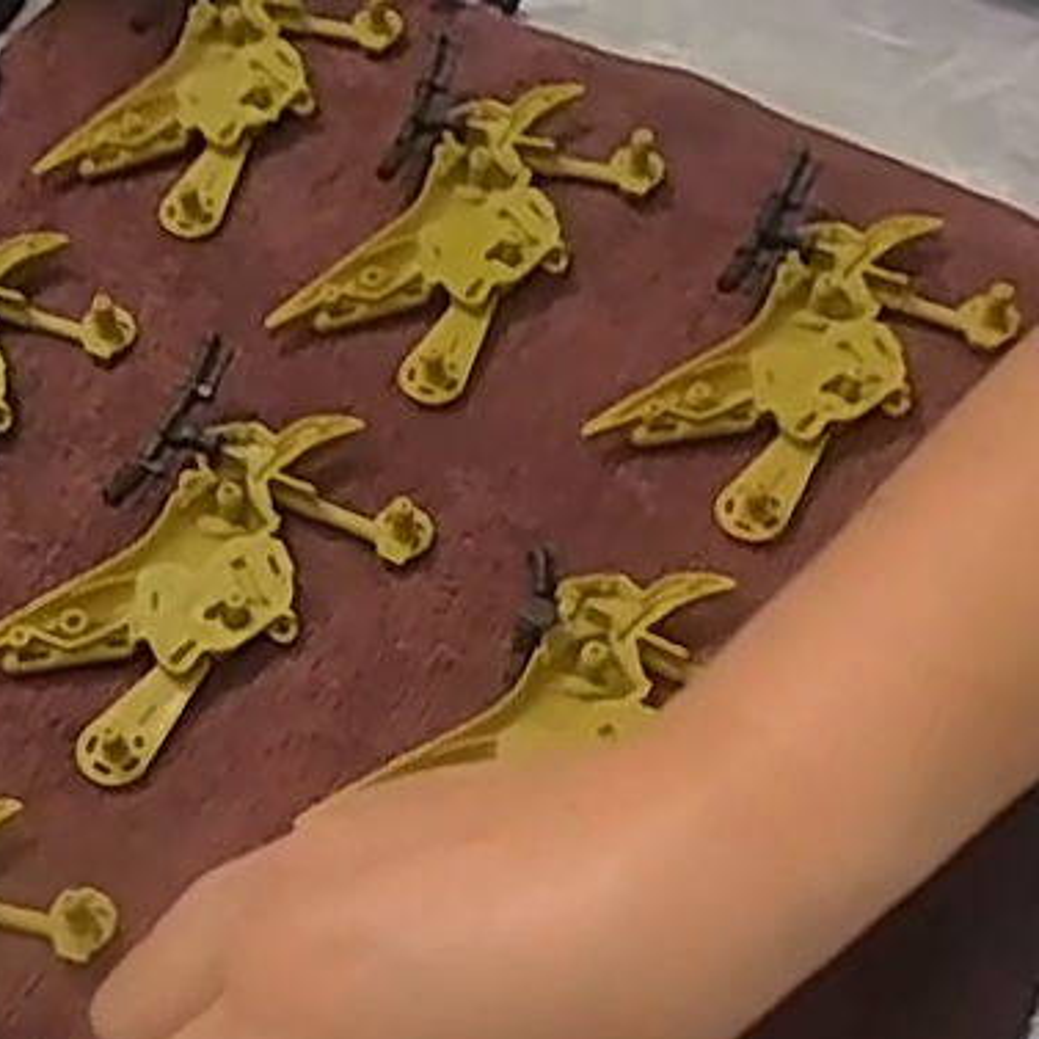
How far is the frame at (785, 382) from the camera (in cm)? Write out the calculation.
Endpoints: (726, 534), (1010, 283)
Physical size: about 9.2 cm
Size in pixels = sqrt((1010 - 726)^2 + (534 - 283)^2) = 379 px
Focal length: about 1550 px
Distance from the camera = focal length * physical size / size in pixels = 1550 * 9.2 / 379 = 37.6 cm
